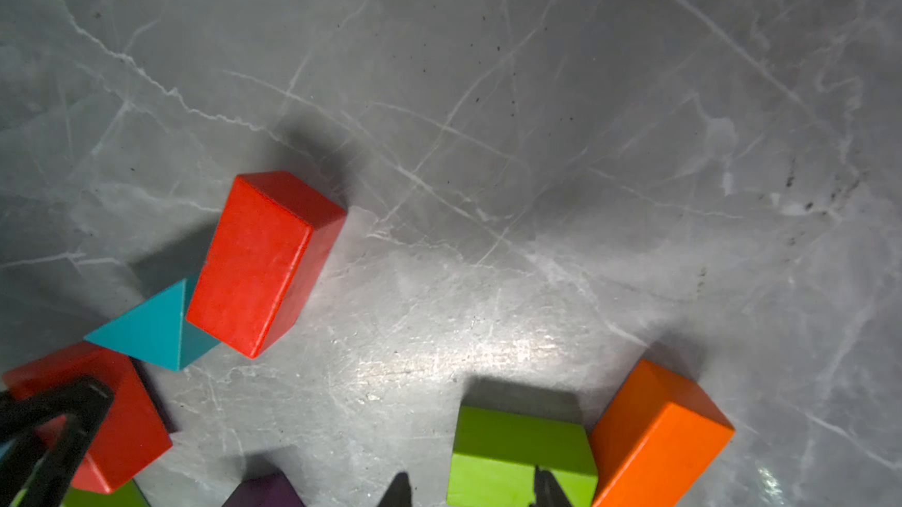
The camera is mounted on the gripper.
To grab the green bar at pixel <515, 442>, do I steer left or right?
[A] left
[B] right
[B] right

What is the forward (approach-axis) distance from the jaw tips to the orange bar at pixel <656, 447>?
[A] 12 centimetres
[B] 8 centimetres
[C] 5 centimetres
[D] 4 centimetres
[D] 4 centimetres

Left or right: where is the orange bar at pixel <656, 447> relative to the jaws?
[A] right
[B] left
[A] right

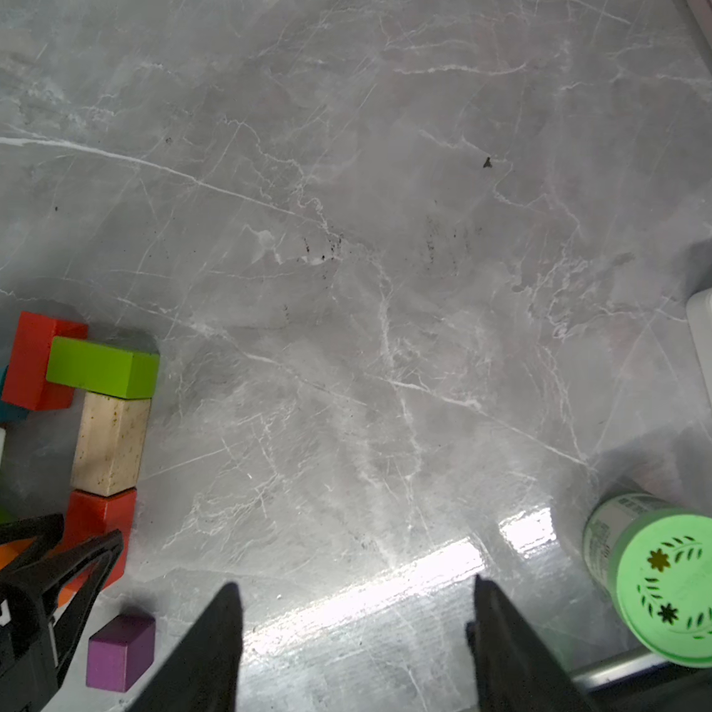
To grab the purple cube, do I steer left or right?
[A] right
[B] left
[B] left

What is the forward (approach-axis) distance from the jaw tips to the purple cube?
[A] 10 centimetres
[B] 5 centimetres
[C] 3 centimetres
[A] 10 centimetres

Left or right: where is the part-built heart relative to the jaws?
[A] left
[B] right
[A] left

